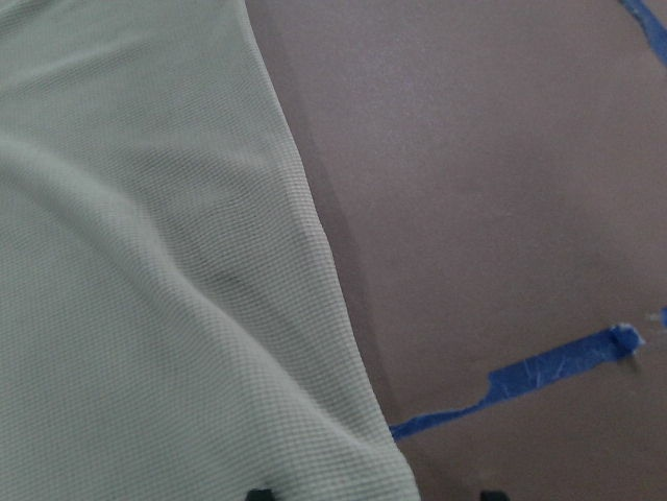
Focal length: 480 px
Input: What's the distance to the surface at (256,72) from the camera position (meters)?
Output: 0.228 m
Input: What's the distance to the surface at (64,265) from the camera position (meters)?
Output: 0.210 m
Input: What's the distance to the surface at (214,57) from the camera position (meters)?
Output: 0.239 m
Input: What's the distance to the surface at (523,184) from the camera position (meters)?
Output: 0.183 m
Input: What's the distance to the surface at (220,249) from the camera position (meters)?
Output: 0.195 m
